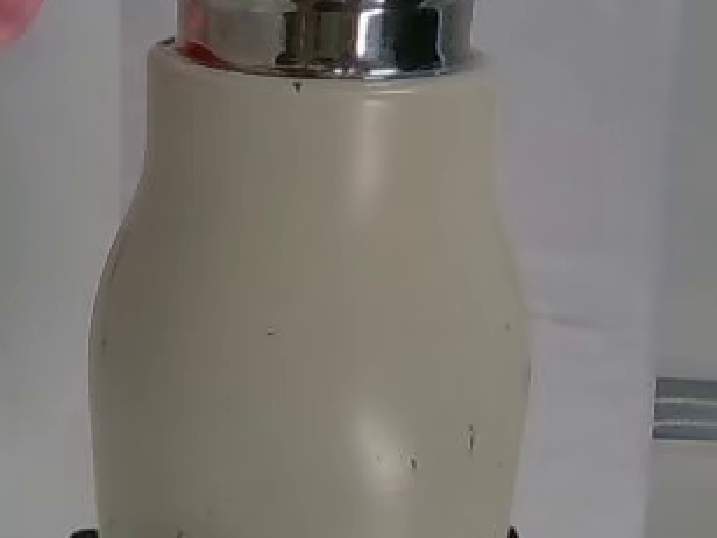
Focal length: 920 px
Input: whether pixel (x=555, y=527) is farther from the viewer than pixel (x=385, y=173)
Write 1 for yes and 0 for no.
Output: 1
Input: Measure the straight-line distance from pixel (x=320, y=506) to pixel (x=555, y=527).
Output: Best guess: 46.2 centimeters.
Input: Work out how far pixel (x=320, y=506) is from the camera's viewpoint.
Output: 13.2 centimeters or so.
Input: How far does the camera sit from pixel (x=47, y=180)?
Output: 35.6 centimeters from the camera.
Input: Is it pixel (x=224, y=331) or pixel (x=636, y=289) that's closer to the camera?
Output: Pixel (x=224, y=331) is closest.
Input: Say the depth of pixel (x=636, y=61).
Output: It's about 51.8 centimeters away.
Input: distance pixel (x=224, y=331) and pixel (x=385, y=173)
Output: Best guess: 3.1 centimeters.
